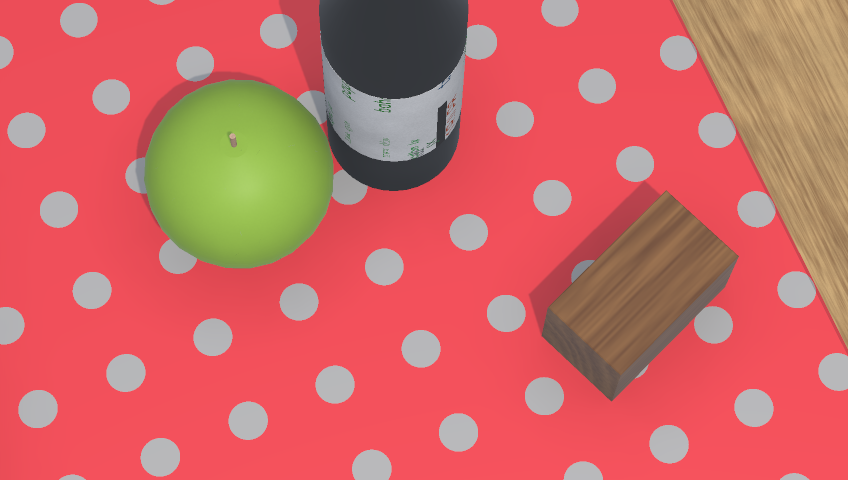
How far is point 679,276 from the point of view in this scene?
1.044 m

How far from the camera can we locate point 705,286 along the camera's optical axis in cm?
104.3

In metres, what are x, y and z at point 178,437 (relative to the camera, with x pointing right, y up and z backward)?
(-0.107, -0.086, -1.068)

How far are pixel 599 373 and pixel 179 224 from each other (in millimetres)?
191

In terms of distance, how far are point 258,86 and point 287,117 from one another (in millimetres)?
22

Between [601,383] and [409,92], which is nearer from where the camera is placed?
[409,92]

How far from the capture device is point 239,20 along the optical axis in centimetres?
112.8

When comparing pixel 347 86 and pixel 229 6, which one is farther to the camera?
pixel 229 6

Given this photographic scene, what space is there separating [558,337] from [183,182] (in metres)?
0.176

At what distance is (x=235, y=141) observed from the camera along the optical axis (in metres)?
1.023

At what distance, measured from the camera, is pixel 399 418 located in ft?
3.515

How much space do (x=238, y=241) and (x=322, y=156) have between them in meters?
0.052

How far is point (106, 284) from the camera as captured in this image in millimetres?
1088

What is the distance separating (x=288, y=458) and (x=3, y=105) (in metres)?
0.210

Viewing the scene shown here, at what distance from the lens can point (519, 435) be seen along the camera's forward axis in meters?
1.070

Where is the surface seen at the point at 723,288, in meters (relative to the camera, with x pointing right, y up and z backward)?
(0.133, -0.022, -1.090)

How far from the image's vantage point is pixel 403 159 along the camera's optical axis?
1.064 metres

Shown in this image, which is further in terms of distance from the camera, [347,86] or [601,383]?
[601,383]

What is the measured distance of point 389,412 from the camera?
1.072 meters

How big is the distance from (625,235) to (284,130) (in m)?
0.152

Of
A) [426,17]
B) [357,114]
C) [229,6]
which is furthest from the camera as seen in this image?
[229,6]

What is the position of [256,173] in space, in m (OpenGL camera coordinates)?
(-0.070, 0.028, -1.027)

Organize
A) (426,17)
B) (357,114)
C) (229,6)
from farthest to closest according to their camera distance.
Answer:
(229,6) > (357,114) > (426,17)
